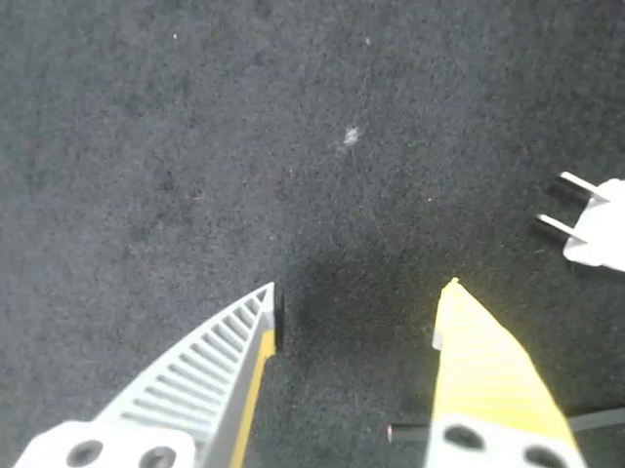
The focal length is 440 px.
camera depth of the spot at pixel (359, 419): 5.5 in
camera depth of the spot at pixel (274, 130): 5.2 in
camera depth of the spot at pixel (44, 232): 5.6 in
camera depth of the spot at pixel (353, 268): 5.3 in
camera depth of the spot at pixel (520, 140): 5.0 in
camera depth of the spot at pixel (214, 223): 5.4 in
